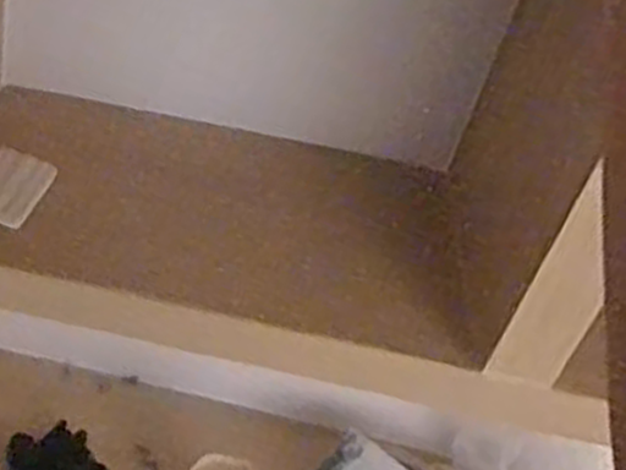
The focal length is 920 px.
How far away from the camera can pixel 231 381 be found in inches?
35.57

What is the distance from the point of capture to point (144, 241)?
66.2 cm

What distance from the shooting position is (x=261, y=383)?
35.71 inches

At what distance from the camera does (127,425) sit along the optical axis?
846 mm

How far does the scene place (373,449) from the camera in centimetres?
85.4

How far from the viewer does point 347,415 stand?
2.984ft

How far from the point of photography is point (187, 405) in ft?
2.963

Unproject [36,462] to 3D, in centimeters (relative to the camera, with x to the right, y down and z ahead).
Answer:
(-23.7, 19.4, 77.1)

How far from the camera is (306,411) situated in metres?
0.914

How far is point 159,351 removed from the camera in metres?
0.897
